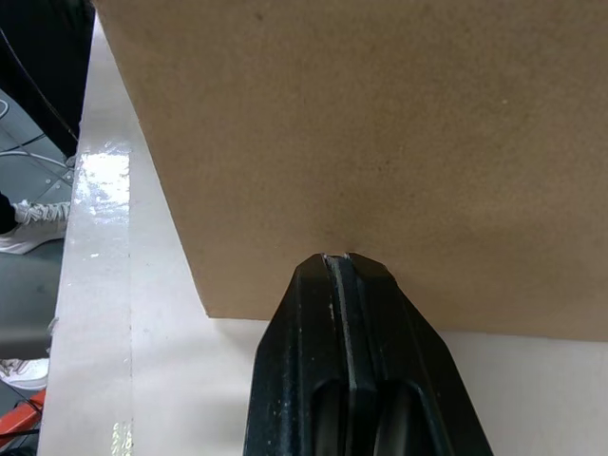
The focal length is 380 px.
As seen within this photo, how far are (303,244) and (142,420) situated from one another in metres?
0.088

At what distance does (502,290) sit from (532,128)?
0.055 metres

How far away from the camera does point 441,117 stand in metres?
0.062

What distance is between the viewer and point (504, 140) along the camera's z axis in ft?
0.209

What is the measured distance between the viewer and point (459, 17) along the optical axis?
52mm

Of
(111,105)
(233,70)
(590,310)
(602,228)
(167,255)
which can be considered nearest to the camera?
(233,70)

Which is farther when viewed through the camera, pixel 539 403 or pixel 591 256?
pixel 539 403

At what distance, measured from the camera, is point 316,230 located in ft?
0.288

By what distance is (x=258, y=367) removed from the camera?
6.3 cm

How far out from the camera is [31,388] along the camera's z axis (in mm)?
770

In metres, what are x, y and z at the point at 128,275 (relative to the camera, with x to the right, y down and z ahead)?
(-0.070, 0.019, 0.153)

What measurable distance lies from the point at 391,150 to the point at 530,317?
0.085 meters

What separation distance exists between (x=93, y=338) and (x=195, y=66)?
0.399 feet

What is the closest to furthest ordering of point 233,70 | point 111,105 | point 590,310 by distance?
point 233,70
point 590,310
point 111,105

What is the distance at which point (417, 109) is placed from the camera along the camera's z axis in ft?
0.200

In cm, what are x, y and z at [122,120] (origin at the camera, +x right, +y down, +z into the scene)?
(-9.6, -5.9, 20.2)

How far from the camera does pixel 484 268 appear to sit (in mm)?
94

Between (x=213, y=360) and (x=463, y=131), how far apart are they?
112 mm

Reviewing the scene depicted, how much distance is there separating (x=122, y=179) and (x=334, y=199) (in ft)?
0.453

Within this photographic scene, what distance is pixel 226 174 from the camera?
0.243 ft

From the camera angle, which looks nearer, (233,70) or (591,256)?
(233,70)

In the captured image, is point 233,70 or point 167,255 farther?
point 167,255

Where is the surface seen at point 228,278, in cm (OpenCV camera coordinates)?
(-2.1, 1.5, 11.1)
